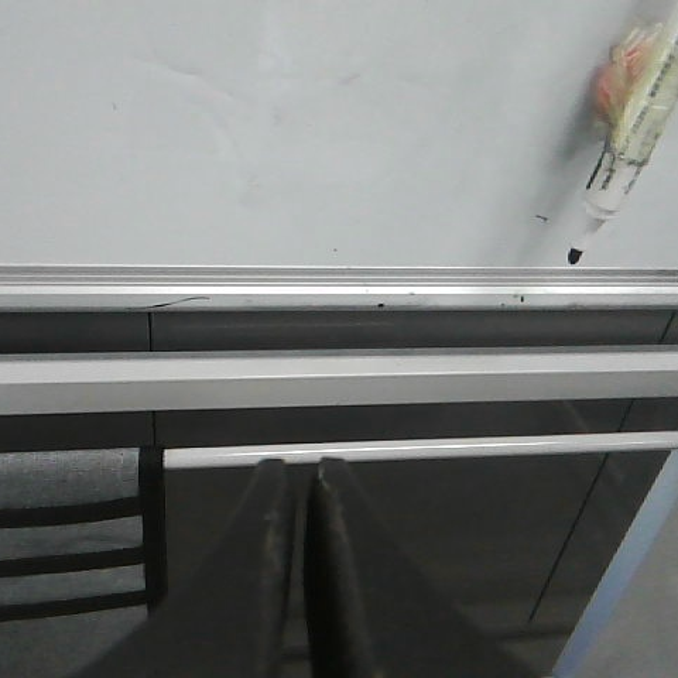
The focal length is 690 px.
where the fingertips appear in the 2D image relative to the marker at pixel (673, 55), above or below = below
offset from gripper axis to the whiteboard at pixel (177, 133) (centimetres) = left: 4.2 and up: 4.5
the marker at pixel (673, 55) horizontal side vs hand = right
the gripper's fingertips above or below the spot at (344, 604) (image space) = above
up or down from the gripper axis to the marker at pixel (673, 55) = up
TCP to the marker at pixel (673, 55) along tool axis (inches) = 6.0
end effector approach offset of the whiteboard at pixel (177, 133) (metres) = 0.151
